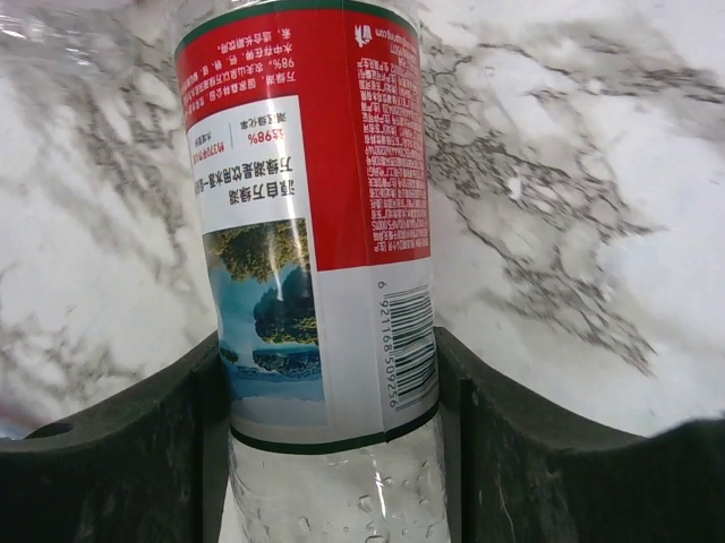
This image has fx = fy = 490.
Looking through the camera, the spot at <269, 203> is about 9.3 cm away.
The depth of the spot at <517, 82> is 19.1 cm.
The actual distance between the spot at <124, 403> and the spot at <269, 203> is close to 4.5 cm.
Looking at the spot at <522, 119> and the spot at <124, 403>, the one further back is the spot at <522, 119>.
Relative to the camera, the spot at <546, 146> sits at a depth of 19.3 cm.
